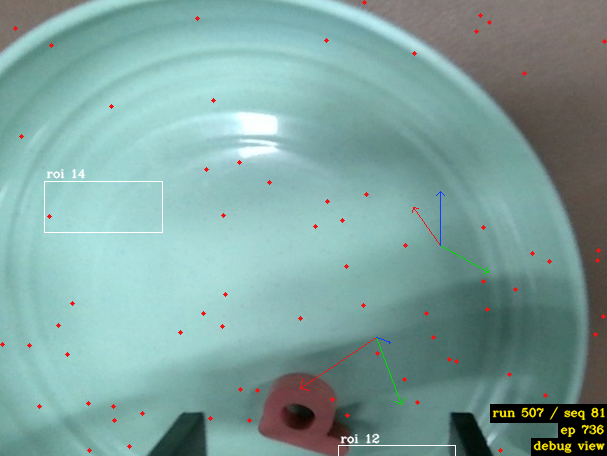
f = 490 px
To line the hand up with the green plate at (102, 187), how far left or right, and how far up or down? That's 0.068m to the left and 0.081m up.
